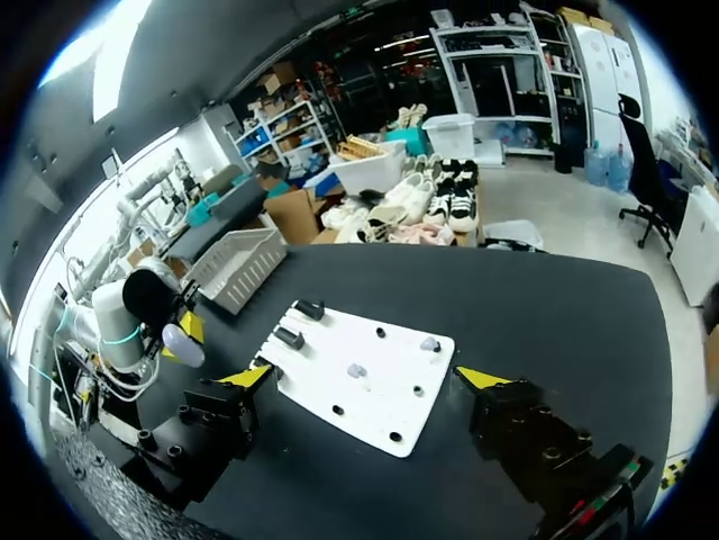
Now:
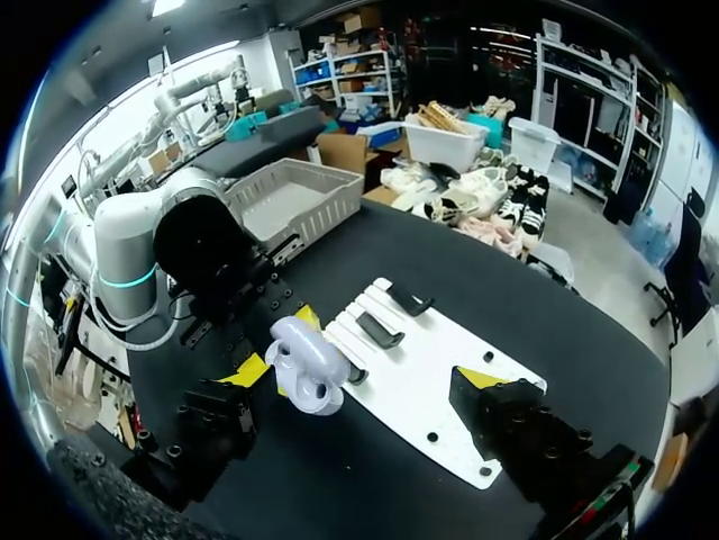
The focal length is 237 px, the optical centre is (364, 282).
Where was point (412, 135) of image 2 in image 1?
[341, 173]
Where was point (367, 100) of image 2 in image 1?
[308, 152]
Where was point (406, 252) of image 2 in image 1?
[318, 275]
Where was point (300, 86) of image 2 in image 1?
[246, 156]
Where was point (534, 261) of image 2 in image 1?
[493, 242]
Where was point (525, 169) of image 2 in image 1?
[446, 161]
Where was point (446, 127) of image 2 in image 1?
[368, 154]
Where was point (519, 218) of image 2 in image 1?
[448, 209]
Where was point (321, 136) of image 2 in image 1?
[268, 201]
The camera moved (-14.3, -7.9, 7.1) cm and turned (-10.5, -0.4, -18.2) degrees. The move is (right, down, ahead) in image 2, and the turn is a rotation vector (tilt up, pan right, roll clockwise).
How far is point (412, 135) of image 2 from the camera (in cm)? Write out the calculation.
Same point in image 1: (341, 173)
Lens distortion: too large to triangulate
Estimated depth ≈ 104.8 cm
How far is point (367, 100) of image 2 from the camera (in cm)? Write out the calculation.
Same point in image 1: (308, 152)
Lens distortion: too large to triangulate
Estimated depth ≈ 283.4 cm
